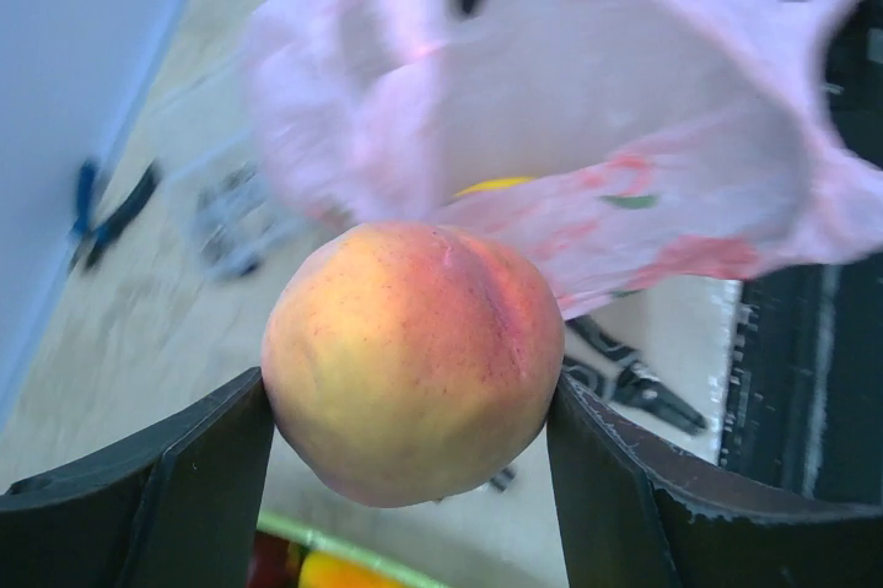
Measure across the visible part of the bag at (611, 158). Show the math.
Actual span ≈ 30.2 cm
Edges: (265, 158), (859, 158)
Span in pixels = 859 - 265 = 594 px
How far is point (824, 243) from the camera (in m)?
0.25
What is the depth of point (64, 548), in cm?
6.0
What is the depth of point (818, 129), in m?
0.23
